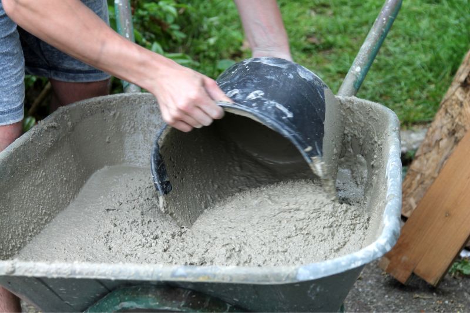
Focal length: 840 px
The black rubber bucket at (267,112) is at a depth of 1.22 m.
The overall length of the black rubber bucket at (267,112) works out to 0.29 m.
